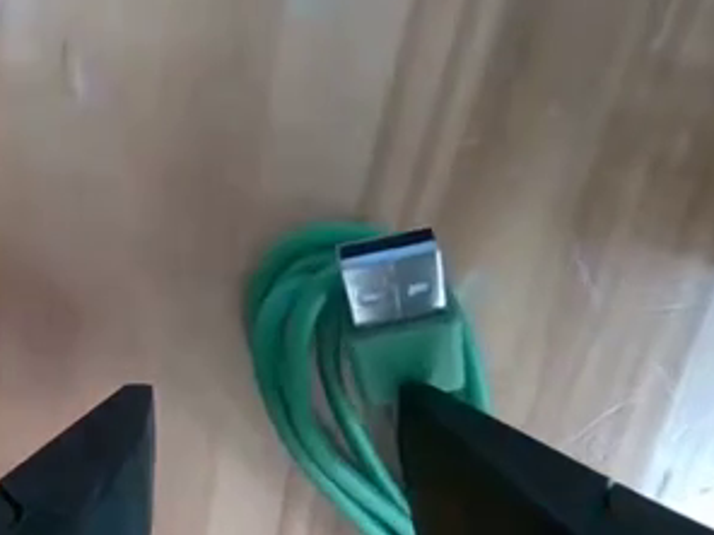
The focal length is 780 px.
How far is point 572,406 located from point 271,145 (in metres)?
0.073

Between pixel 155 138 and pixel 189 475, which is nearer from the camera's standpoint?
pixel 155 138

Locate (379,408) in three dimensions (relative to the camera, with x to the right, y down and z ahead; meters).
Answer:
(0.003, 0.021, 0.118)

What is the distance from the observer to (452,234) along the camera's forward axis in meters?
0.124

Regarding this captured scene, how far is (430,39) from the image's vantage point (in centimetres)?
11.1

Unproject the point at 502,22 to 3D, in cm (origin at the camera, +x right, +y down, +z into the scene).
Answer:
(1.9, -3.4, 11.4)

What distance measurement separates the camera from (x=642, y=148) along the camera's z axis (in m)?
0.128

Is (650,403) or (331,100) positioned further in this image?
(650,403)

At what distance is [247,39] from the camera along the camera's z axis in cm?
10.3

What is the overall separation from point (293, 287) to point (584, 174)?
0.048 metres

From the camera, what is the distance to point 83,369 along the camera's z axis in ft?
0.373

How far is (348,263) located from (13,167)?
47 millimetres

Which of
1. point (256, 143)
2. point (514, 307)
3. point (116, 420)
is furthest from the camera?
point (514, 307)

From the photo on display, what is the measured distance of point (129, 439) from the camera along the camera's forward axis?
0.083m

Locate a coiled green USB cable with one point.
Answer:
[334, 413]

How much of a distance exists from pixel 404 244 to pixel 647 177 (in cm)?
4.7

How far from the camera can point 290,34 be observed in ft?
0.344

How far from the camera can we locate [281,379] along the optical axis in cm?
11.9
